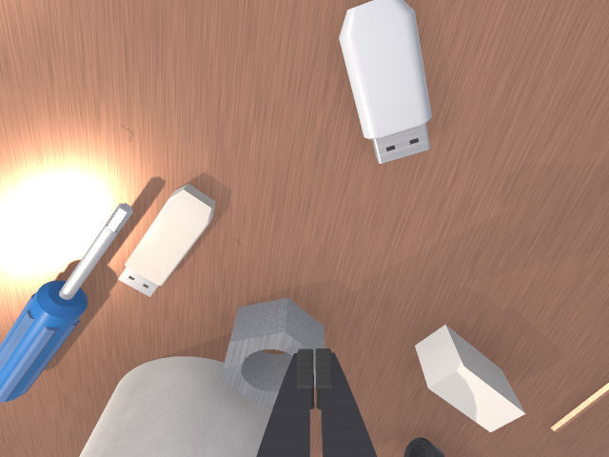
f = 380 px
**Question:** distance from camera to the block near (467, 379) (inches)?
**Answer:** Maybe 5.9 inches.

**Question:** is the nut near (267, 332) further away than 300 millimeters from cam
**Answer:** no

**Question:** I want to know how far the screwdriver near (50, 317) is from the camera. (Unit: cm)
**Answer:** Roughly 14.3 centimeters from the viewpoint.

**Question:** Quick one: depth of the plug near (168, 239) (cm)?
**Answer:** It's roughly 13.8 centimeters from the lens.

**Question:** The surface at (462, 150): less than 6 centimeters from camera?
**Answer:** no

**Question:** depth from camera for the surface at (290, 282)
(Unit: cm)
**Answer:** That's 15.6 centimeters.

